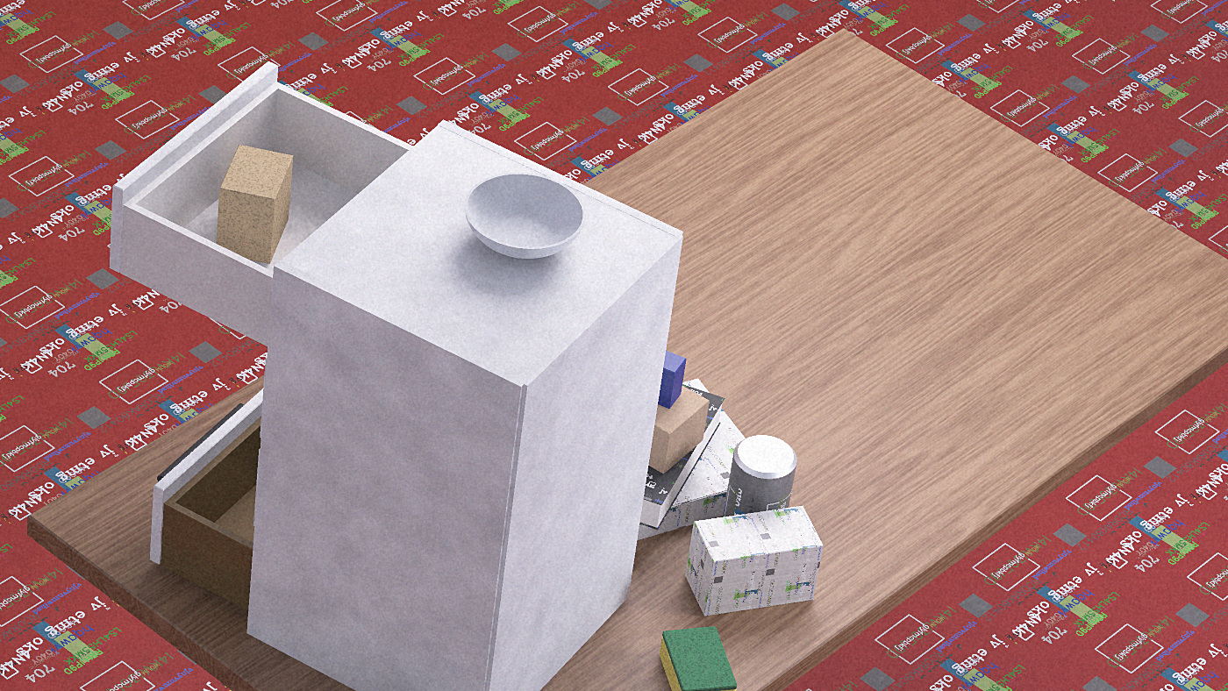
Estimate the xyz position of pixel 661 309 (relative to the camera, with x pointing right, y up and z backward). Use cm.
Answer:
(4.6, 3.5, -413.4)

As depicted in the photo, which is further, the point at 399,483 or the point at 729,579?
the point at 729,579

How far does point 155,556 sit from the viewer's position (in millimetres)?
4348

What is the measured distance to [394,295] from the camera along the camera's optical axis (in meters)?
3.987

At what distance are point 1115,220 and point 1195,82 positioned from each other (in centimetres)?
182.2

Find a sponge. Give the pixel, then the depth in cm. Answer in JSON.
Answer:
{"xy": [696, 660], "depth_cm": 429.9}

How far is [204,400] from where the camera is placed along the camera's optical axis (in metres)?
5.925

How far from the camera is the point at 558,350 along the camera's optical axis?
12.967ft

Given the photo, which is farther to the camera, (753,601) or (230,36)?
(230,36)

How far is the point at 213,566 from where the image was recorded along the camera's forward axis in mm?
4310

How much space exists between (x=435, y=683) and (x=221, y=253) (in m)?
0.480

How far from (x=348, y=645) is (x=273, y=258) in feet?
1.283

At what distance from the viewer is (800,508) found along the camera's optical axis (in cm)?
442.4

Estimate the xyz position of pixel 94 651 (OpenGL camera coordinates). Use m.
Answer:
(-0.671, -0.394, -5.530)

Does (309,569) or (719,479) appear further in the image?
(719,479)

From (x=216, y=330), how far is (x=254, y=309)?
197.9 cm

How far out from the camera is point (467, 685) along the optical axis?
13.671ft

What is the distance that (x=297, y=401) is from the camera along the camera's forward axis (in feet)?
13.393
